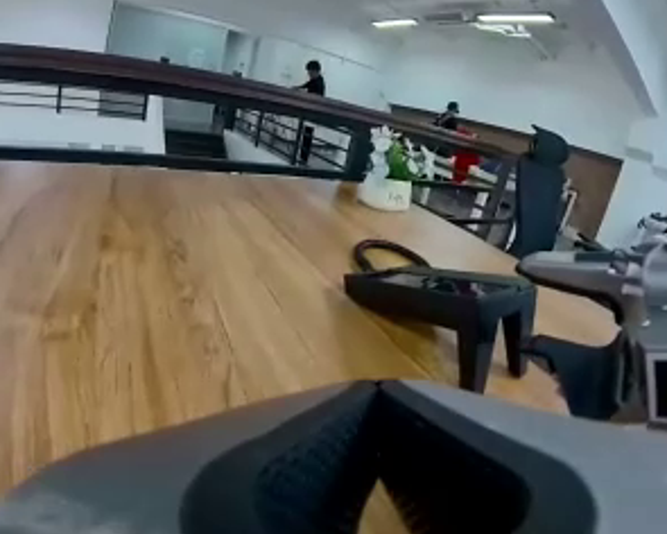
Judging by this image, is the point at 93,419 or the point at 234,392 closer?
the point at 93,419

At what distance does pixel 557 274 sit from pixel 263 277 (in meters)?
0.32

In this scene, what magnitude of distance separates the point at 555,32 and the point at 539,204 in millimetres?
4477

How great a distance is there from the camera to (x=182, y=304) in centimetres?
33.5

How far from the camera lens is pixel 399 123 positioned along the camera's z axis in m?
1.05

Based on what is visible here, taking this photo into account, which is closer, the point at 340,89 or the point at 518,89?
the point at 518,89

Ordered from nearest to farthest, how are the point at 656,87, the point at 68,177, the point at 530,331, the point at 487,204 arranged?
the point at 530,331 < the point at 68,177 < the point at 487,204 < the point at 656,87

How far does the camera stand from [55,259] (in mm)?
331

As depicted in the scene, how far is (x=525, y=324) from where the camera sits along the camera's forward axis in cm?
32.1

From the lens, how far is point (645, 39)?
1.88 m

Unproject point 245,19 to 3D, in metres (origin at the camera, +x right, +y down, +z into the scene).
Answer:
(-1.608, -4.168, 4.849)

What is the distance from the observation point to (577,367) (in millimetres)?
226

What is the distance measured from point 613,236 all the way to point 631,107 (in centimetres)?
180.9

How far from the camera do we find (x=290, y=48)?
17.200 feet

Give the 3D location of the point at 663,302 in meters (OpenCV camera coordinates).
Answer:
(0.209, 0.032, 0.166)

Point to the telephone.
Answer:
(451, 290)

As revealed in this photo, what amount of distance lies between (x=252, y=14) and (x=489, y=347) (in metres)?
6.52

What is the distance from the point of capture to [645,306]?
0.18 meters
